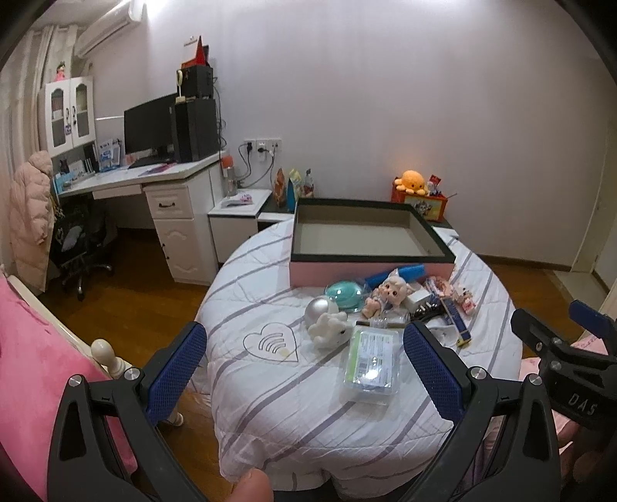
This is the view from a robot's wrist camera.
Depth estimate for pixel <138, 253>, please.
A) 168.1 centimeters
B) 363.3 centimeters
A
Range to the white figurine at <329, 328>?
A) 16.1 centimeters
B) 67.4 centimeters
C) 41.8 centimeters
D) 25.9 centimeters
D
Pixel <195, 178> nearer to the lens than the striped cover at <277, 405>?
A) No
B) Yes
A
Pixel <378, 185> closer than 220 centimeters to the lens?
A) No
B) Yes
B
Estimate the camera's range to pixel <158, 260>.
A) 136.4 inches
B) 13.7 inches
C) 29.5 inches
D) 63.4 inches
D
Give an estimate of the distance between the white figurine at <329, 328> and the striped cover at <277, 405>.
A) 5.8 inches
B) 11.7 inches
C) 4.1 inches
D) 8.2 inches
C
